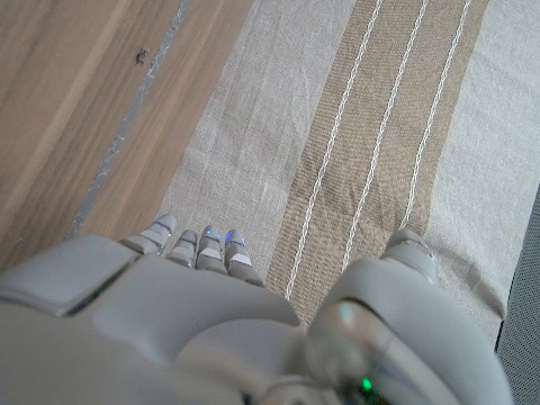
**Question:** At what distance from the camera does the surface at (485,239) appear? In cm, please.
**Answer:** 63.4cm.

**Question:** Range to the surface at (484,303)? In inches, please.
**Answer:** 24.5in.

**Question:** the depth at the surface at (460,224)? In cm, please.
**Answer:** 61.9cm.

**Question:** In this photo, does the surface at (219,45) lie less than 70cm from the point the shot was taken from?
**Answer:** Yes.

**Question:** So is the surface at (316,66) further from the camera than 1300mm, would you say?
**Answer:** No.

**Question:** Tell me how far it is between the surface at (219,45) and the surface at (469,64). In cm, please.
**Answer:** 63.7cm.

